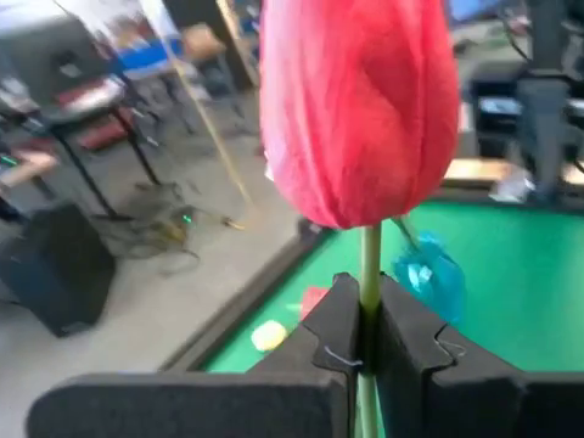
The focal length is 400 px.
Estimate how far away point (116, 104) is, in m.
3.046
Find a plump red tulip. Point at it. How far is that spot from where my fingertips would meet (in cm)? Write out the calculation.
Where the fingertips would meet: pixel (362, 291), depth ≈ 11.0 cm
Plump red tulip: pixel (361, 104), depth ≈ 7.4 cm
Ahead = object depth - fingertip depth = 7.4 - 11.0 = -3.6 cm
Right of the fingertips ≈ -0.3 cm
Down from the fingertips ≈ -4.1 cm
Total distance = √(ahead² + right² + down²) = √((-3.6)² + (-0.3)² + (-4.1)²) = 5.5 cm
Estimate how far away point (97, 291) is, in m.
2.371
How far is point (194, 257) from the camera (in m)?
2.600
